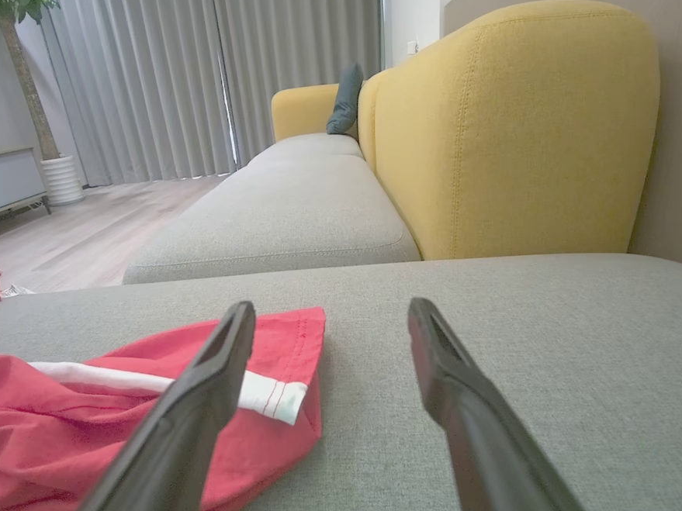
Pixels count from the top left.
How long would a straight line from the surface at (164, 323) to the surface at (263, 94) be in centimetres?
About 364.3 cm
Estimate depth: the surface at (164, 323). In centimetres, please.
About 37.0 cm
Tell me the distance from the viewpoint to the surface at (263, 94). In centimetres, please.
About 361.9 cm
If I'm looking through this camera, how far away is the surface at (290, 50) in centimetres?
About 350.0 cm
Depth ordering question: the surface at (562, 165) in front of the surface at (335, 31) relative to the camera? Reply YES or NO.
YES
Find which of the surface at (407, 426) and the surface at (617, 309) lies farther from the camera.
The surface at (617, 309)
Could you tell me how far apart the surface at (562, 165) and the surface at (617, 309) really are in centimetres?
About 28.4 cm
